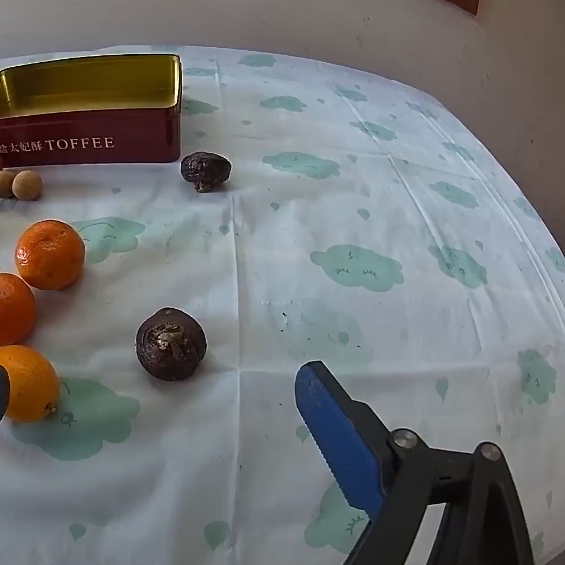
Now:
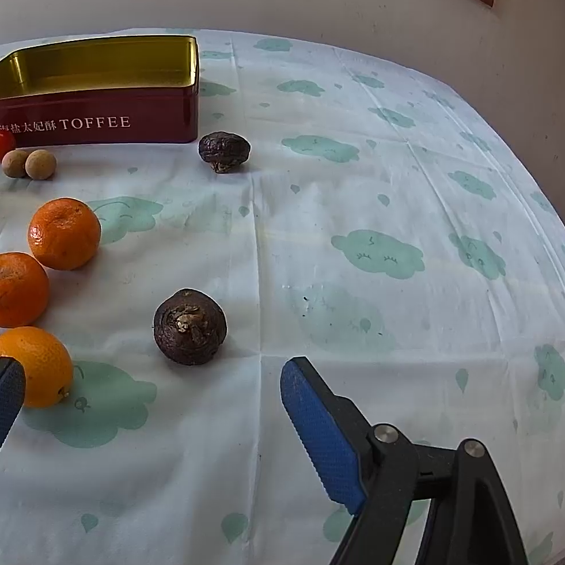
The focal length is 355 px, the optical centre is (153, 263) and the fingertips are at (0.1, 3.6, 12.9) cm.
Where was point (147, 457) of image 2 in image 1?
[131, 469]
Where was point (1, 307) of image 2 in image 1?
out of view
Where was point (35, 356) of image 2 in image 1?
[23, 373]
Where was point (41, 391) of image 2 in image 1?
[28, 406]
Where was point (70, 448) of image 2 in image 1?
[57, 461]
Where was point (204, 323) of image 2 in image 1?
[184, 340]
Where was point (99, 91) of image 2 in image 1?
[84, 112]
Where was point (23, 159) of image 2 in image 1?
[10, 180]
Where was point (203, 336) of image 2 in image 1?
[183, 353]
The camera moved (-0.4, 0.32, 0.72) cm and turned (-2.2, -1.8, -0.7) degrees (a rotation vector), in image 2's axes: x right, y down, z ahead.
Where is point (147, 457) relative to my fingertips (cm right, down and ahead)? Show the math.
In image 1: (131, 469)
Lens distortion: too large to triangulate
Estimated depth ≈ 13.8 cm
Right of the camera ≈ -0.3 cm
Down from the camera ≈ 8.4 cm
From the fingertips = (right, down, depth) − fingertips = (-0.3, 8.4, 13.8) − (0.1, 3.6, 12.9) = (-0.4, 4.8, 0.9) cm
Would the fingertips close on that exact spot? no
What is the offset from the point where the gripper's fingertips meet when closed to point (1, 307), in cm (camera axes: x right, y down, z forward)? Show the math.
In image 1: out of view, so can't triangulate
Estimated depth ≈ 16.3 cm
Right of the camera ≈ -7.5 cm
Down from the camera ≈ 2.1 cm
From the fingertips = (right, down, depth) − fingertips = (-7.5, 2.1, 16.3) − (0.1, 3.6, 12.9) = (-7.6, -1.5, 3.4) cm
Would the fingertips close on that exact spot? no
